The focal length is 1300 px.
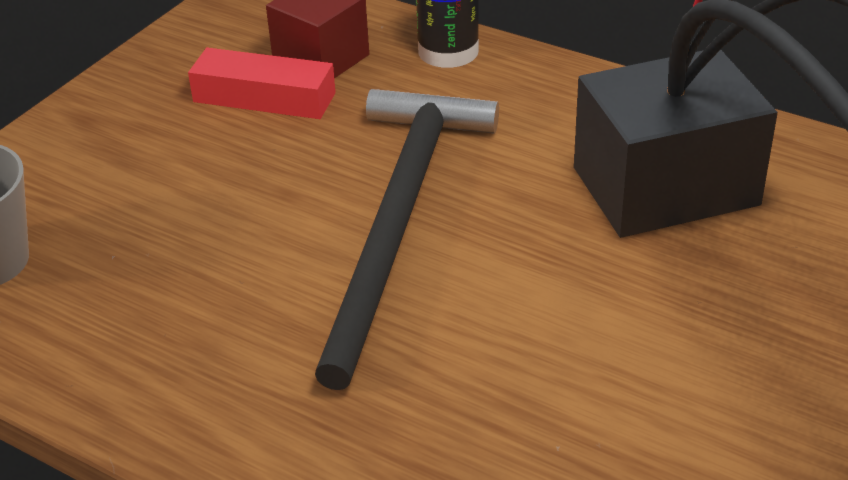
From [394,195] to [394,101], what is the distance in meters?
0.13

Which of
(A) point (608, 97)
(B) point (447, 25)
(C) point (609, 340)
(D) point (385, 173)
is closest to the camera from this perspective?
(C) point (609, 340)

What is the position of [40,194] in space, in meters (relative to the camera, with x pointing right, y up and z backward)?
(-0.311, 0.037, -1.058)

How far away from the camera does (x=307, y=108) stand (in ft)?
3.68

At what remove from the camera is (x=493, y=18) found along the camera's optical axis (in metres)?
2.52

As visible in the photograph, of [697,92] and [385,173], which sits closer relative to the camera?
[697,92]

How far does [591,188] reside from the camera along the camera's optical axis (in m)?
1.03

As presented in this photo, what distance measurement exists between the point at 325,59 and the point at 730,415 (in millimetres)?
495

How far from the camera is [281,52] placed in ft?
3.86

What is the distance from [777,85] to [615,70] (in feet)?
4.60

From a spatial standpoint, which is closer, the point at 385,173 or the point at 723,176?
the point at 723,176

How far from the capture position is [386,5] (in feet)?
4.16

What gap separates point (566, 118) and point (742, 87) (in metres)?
0.18

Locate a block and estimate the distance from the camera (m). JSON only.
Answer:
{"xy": [319, 31], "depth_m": 1.127}

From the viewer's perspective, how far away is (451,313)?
36.87 inches

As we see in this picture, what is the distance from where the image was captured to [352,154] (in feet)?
3.56

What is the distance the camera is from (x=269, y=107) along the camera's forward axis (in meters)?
1.13

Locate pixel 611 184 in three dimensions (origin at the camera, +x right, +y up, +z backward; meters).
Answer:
(0.142, 0.042, -0.983)
